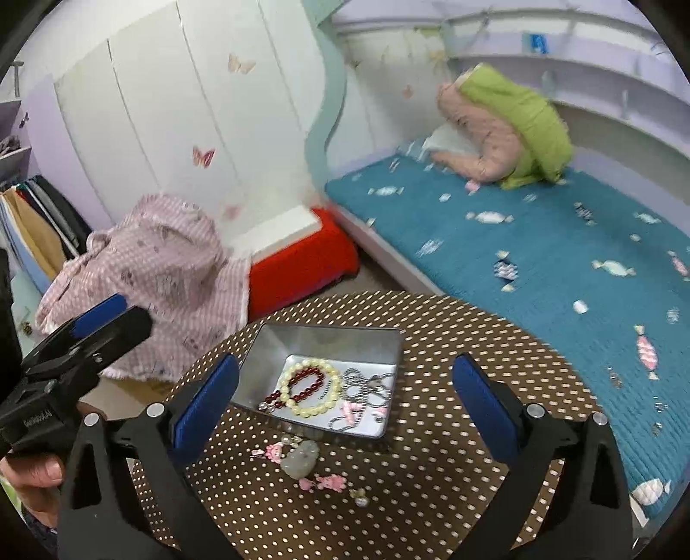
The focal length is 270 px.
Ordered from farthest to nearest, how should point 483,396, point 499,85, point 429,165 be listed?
point 429,165
point 499,85
point 483,396

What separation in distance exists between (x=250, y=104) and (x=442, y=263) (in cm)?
115.2

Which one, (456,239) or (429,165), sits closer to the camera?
(456,239)

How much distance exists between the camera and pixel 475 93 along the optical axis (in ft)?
2.771

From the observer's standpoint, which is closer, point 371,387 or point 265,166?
point 371,387

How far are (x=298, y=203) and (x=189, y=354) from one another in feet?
3.330

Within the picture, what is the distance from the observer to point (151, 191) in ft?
3.434

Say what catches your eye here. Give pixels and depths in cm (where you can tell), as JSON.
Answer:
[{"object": "pale bead bracelet", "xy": [302, 409]}, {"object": "pink charm", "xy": [352, 409], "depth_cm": 23.6}, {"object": "pink checked cloth", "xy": [164, 267], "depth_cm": 75.5}, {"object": "dark red bead bracelet", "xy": [301, 376]}, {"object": "silver tin", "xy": [328, 340], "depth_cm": 25.4}, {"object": "pale stone pendant", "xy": [302, 459], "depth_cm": 20.4}]

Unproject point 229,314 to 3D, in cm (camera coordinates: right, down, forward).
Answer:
(-49.4, 14.6, 106.3)

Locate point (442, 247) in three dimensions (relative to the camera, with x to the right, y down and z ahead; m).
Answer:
(0.309, -0.104, 0.802)

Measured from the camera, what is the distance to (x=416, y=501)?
0.513ft

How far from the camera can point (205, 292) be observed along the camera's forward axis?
1.047m

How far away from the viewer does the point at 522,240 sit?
717mm

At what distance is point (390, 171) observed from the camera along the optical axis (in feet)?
4.382

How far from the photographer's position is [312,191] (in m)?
1.445

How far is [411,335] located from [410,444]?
0.395 feet

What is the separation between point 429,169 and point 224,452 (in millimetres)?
1399

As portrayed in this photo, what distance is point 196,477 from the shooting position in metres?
0.205
